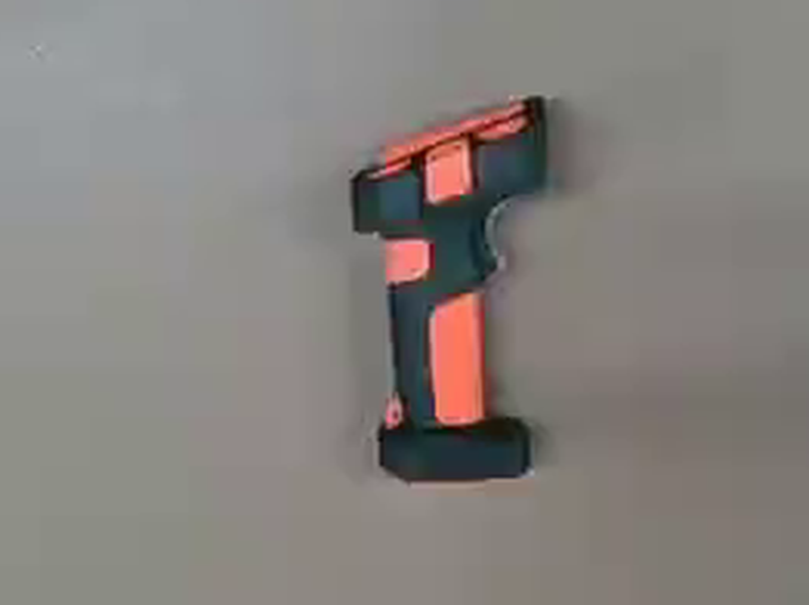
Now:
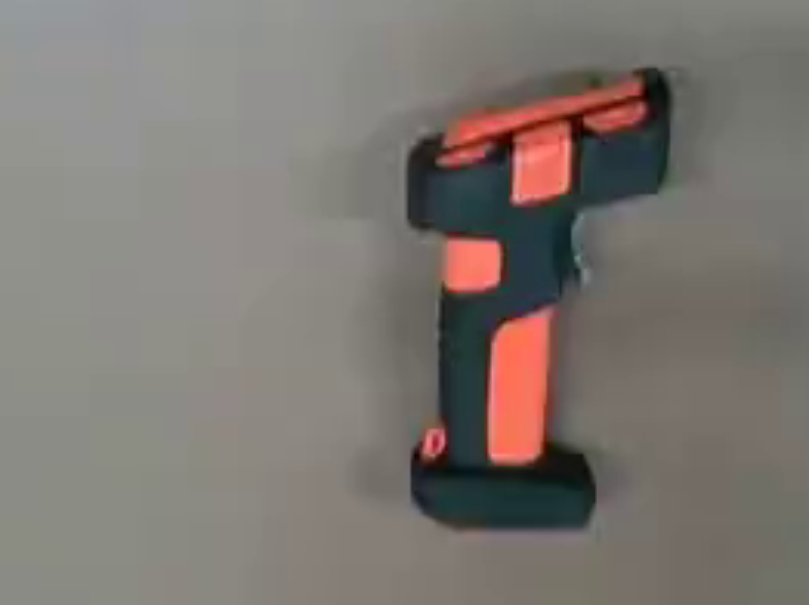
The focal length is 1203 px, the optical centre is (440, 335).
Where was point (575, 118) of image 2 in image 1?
[472, 134]
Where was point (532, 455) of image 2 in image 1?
[474, 416]
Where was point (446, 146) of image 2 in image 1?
[376, 168]
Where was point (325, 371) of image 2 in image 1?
[305, 366]
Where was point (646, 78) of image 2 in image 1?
[529, 102]
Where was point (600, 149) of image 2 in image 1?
[491, 153]
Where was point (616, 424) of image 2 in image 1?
[552, 391]
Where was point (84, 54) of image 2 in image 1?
[99, 125]
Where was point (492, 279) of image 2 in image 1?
[422, 270]
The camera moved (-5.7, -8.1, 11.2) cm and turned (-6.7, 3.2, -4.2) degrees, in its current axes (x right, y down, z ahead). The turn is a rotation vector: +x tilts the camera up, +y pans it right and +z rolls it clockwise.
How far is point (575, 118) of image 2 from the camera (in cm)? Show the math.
Same point in image 1: (472, 134)
Lens distortion: small
With the camera's turn undone = (472, 134) rotated by (6.7, -3.2, 4.2) degrees = (425, -14)
Parallax in x = 425 - 575 = -150 px
Pixels from centre = 425 - 440 = -15 px
Depth = (focal length * move right - pixels from centre * move ahead) / parallax = (1203 * (-5.7) - (-15) * 11.2) / (-150) = (-6857.1 - (-168)) / (-150) = -6689.1 / (-150) = 44.6 cm
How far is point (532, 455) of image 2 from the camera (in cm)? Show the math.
Same point in image 1: (474, 416)
Lens distortion: small
With the camera's turn undone = (474, 416) rotated by (6.7, -3.2, 4.2) degrees = (406, 275)
Parallax in y = 275 - 455 = -180 px
Pixels from centre = 275 - 335 = -60 px
Depth = (focal length * move down - pixels from centre * move ahead) / parallax = (1203 * (-8.1) - (-60) * 11.2) / (-180) = (-9744.3 - (-672)) / (-180) = -9072.3 / (-180) = 50.4 cm
